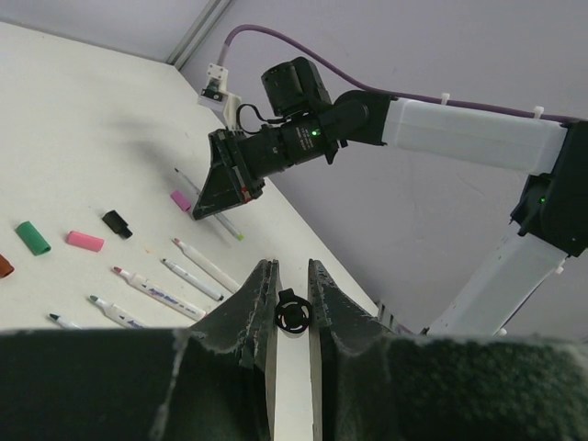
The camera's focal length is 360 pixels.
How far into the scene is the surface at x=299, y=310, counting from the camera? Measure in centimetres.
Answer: 12.4 cm
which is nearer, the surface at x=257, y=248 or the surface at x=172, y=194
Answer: the surface at x=172, y=194
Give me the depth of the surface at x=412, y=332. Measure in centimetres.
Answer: 81.4 cm
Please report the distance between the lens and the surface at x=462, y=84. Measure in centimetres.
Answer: 65.6 cm
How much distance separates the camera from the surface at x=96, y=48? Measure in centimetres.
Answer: 60.2 cm
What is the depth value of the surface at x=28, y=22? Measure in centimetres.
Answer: 52.3 cm
